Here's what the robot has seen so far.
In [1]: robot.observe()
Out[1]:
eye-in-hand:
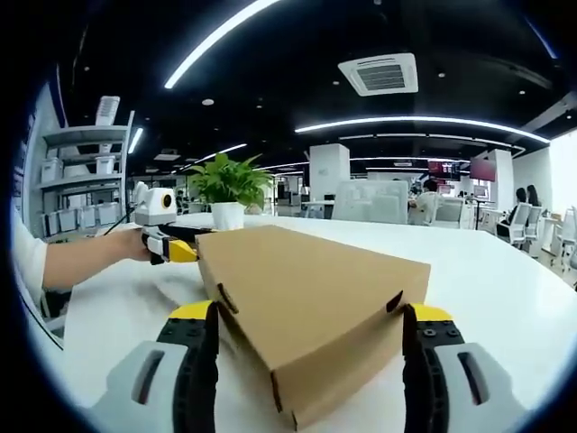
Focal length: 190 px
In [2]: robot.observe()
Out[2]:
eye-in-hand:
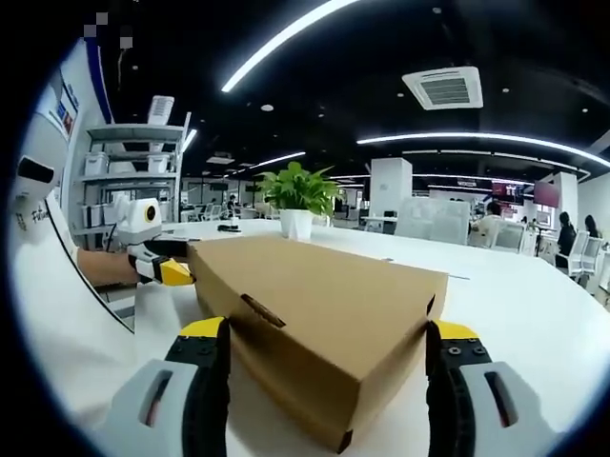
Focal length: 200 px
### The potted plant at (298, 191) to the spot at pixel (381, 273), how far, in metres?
0.699 m

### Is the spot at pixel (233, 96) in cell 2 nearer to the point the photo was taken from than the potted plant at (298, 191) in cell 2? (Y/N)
N

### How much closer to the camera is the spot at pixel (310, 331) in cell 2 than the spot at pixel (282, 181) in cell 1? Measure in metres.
5.496 m

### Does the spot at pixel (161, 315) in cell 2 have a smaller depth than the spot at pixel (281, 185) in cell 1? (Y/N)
Y

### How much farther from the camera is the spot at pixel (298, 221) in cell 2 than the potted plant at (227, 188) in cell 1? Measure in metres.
0.175 m

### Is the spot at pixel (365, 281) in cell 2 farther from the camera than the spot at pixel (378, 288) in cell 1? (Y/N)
Y

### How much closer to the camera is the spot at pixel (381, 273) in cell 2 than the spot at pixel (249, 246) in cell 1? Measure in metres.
0.049 m

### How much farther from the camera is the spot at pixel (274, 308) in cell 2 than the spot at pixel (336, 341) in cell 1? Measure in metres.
0.028 m

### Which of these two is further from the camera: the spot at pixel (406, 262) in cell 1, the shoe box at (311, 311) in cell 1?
the spot at pixel (406, 262) in cell 1

